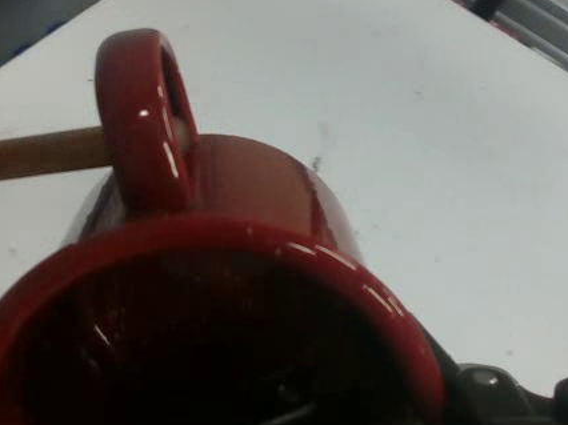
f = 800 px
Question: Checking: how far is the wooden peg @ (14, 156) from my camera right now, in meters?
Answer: Roughly 0.171 m.

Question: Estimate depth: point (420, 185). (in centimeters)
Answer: Roughly 62.4 cm.

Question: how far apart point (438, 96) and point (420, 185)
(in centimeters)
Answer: Roughly 10.8 cm.

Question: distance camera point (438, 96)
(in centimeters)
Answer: Roughly 69.4 cm.

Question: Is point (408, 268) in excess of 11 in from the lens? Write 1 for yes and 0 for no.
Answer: 1

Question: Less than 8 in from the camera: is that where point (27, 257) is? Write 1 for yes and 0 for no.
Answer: 0

